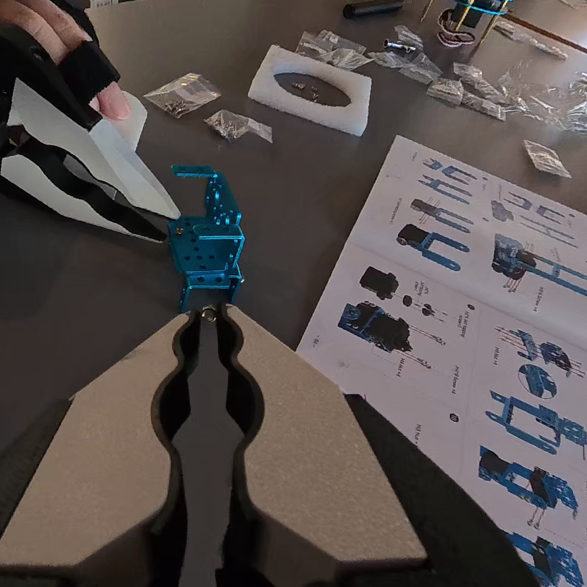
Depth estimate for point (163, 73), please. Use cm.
44.0 cm.
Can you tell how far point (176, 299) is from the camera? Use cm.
25.3 cm.
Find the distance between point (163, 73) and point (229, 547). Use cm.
42.5 cm.
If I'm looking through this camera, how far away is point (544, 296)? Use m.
0.355 m.
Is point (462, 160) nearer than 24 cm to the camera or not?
No.
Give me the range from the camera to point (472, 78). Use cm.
67.6 cm.
